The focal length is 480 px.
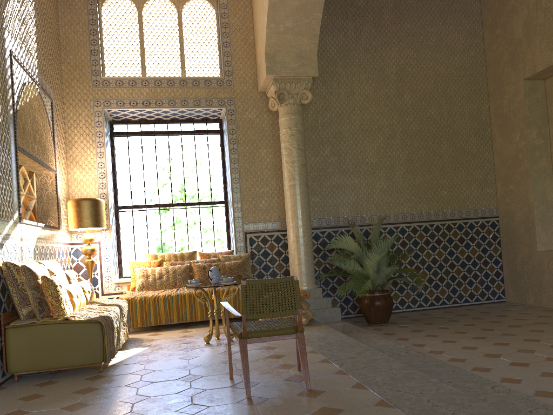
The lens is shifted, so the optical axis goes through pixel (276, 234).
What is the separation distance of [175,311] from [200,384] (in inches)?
174

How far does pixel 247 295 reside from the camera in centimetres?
502

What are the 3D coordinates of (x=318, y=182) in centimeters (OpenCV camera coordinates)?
(106, -129, 1193)

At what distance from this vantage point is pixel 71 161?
10802 mm

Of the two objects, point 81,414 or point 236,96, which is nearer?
point 81,414

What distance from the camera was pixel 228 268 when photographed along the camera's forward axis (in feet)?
34.9

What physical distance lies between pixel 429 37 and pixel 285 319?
33.3 ft

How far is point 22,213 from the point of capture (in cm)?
824

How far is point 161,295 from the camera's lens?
9821 millimetres

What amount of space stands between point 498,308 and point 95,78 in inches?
437

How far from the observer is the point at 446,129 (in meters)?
12.7

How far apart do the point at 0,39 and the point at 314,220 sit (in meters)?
7.40

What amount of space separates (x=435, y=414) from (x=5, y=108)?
6.97 metres

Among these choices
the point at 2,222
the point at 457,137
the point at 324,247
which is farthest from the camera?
the point at 457,137

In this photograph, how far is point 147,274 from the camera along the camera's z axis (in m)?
10.3

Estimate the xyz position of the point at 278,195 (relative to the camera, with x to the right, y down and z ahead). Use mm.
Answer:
(46, -939, 11712)

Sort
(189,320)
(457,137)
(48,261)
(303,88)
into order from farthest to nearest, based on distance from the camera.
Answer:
(457,137), (303,88), (189,320), (48,261)

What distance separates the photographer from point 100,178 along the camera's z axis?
429 inches

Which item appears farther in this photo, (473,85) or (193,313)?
(473,85)

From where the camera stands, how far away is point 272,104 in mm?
11394

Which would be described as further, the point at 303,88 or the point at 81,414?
the point at 303,88

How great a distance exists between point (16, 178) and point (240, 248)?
17.5 feet

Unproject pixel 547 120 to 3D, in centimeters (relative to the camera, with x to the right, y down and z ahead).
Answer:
(668, -279, 1176)
